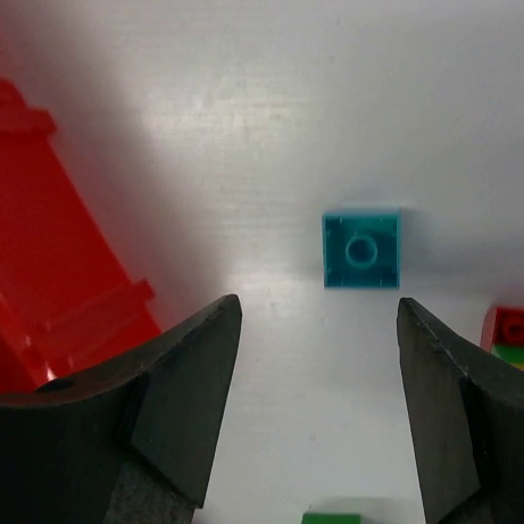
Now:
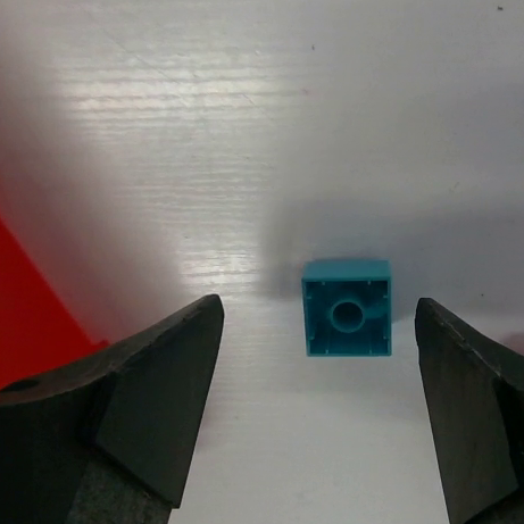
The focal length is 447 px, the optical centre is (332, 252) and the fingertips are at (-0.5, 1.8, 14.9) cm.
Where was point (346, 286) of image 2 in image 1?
[360, 225]
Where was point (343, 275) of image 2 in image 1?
[358, 215]
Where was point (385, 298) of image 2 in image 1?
[394, 237]
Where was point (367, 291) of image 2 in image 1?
[379, 229]
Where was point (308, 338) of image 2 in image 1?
[326, 270]
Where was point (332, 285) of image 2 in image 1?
[348, 224]
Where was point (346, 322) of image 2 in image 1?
[359, 258]
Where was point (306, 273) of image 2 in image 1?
[326, 213]
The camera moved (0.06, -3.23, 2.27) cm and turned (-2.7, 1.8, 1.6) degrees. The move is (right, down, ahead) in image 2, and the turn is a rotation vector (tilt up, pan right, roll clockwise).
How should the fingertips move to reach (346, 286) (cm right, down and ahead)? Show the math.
Same point in image 1: (360, 225)
Lens distortion: small
With the camera's turn undone = (360, 225) rotated by (2.7, -1.8, -1.6) degrees = (345, 203)
Shift in y = 203 - 286 = -83 px
Pixels from centre = 203 - 252 = -49 px
Depth = (focal length * move down - pixels from centre * move ahead) / shift = (447 * (-3.23) - (-49) * 2.27) / (-83) = (-1443.81 - (-111.23)) / (-83) = -1332.58 / (-83) = 16.1 cm
Right of the camera = (x - centre x) * depth / focal length = (346 - 332) * 16.1 / 447 = 0.5 cm
Down from the camera = (y - centre y) * depth / focal length = (286 - 252) * 16.1 / 447 = 1.2 cm
From the fingertips = (right, down, depth) - fingertips = (0.5, 1.2, 16.1) - (-0.5, 1.8, 14.9) = (1.0, -0.6, 1.2) cm
Between the fingers? maybe
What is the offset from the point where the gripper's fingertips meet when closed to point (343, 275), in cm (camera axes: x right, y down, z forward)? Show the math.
Same point in image 1: (358, 215)
Lens distortion: small
With the camera's turn undone = (358, 215) rotated by (2.7, -1.8, -1.6) degrees = (343, 193)
Shift in y = 193 - 275 = -82 px
Pixels from centre = 193 - 252 = -59 px
Depth = (focal length * move down - pixels from centre * move ahead) / shift = (447 * (-3.23) - (-59) * 2.27) / (-82) = (-1443.81 - (-133.93)) / (-82) = -1309.88 / (-82) = 16.0 cm
Right of the camera = (x - centre x) * depth / focal length = (343 - 332) * 16.0 / 447 = 0.4 cm
Down from the camera = (y - centre y) * depth / focal length = (275 - 252) * 16.0 / 447 = 0.8 cm
From the fingertips = (right, down, depth) - fingertips = (0.4, 0.8, 16.0) - (-0.5, 1.8, 14.9) = (0.9, -1.0, 1.1) cm
Between the fingers? maybe
